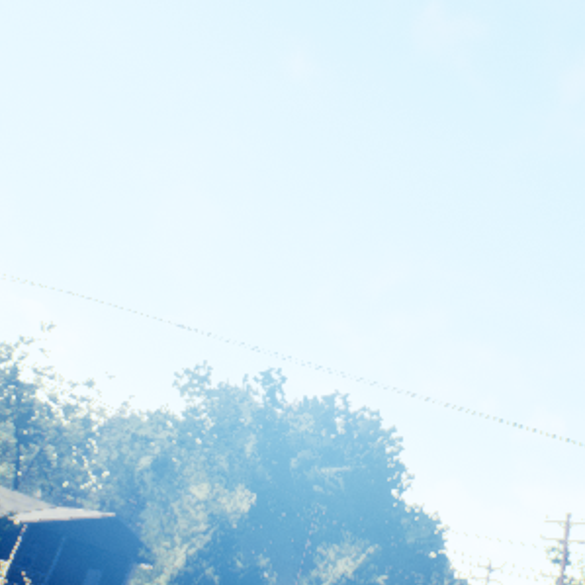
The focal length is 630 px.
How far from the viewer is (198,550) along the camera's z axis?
1795cm

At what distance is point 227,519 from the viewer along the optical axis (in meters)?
18.0

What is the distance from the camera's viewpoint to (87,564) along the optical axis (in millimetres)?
42997

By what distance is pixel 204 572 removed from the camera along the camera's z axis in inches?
699

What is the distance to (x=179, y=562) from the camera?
57.2 ft

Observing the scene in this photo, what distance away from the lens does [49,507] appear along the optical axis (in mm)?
46118

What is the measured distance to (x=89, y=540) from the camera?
38.7m

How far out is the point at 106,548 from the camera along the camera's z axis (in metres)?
39.3

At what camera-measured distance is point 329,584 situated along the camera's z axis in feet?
68.1
